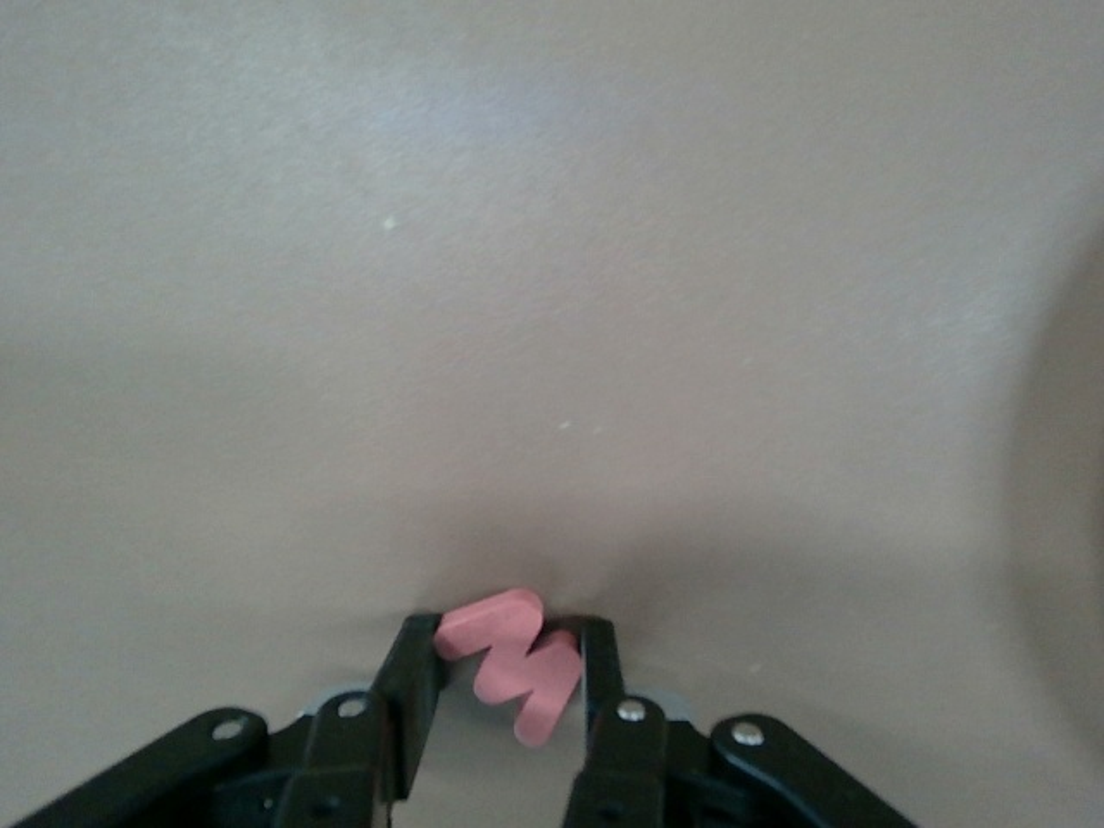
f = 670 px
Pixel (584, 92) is 0.0cm above the table.
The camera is 15.2cm above the table.
